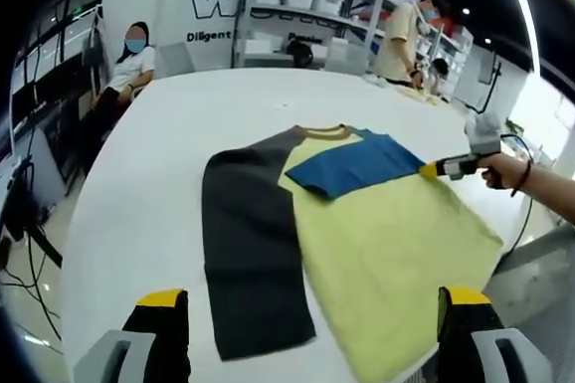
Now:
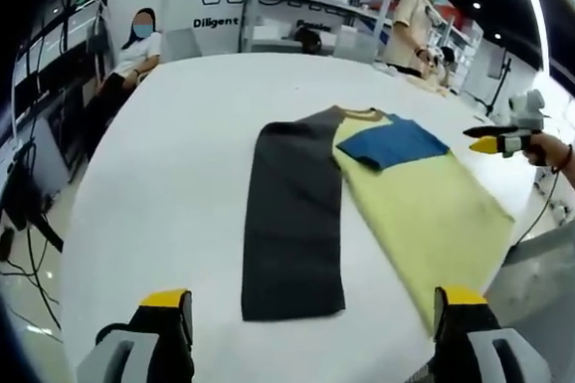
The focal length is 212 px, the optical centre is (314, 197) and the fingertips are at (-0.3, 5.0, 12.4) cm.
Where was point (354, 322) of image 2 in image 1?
[326, 350]
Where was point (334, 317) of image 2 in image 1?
[307, 345]
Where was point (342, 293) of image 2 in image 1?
[311, 321]
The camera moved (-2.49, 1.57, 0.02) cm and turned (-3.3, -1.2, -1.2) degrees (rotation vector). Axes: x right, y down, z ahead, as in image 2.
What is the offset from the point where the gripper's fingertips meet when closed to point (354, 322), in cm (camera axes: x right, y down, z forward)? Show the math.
Match in image 1: (326, 350)
Lens distortion: too large to triangulate
Estimated depth ~ 16.2 cm
Right of the camera ~ 3.6 cm
Down from the camera ~ 11.1 cm
From the fingertips = (right, down, depth) - fingertips = (3.6, 11.1, 16.2) - (-0.3, 5.0, 12.4) = (3.9, 6.1, 3.8) cm
Between the fingers? no
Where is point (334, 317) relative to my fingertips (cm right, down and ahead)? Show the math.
Match in image 1: (307, 345)
Lens distortion: too large to triangulate
Estimated depth ~ 16.3 cm
Right of the camera ~ 1.8 cm
Down from the camera ~ 10.5 cm
From the fingertips = (right, down, depth) - fingertips = (1.8, 10.5, 16.3) - (-0.3, 5.0, 12.4) = (2.1, 5.5, 3.9) cm
Between the fingers? no
